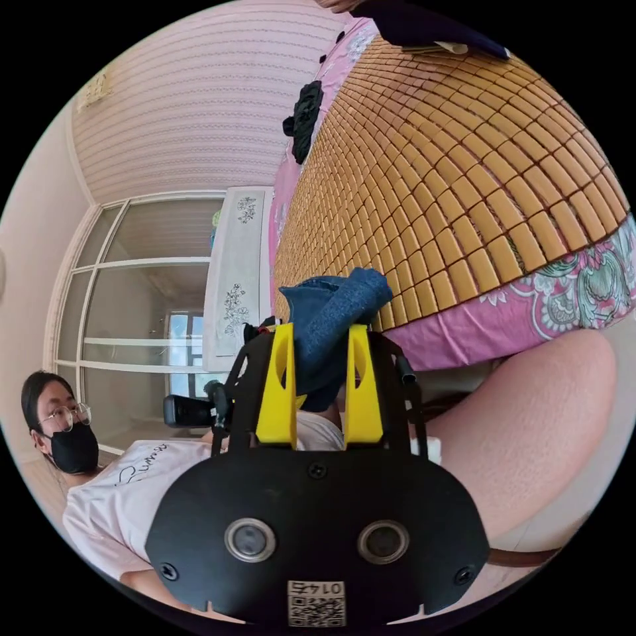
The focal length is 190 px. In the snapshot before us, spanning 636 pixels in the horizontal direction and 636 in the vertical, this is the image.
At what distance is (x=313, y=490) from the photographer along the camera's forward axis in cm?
3.9

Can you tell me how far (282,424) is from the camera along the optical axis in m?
0.063

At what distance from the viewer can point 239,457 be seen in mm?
46

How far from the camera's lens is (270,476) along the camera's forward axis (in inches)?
1.66

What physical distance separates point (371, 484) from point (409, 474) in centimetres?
1.2

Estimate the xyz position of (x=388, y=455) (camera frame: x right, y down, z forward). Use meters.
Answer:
(0.021, 0.040, 0.047)

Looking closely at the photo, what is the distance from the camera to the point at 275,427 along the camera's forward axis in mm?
62

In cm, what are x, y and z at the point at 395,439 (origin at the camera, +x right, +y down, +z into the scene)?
(2.7, 4.1, 5.6)

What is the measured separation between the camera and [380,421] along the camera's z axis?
6.3 centimetres

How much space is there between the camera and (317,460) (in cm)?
4.7

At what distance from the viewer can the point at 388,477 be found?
4.1 centimetres

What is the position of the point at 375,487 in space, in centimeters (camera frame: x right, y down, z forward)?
(1.6, 4.6, 3.9)

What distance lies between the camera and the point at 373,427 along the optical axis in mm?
61

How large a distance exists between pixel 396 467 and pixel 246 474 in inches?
1.77
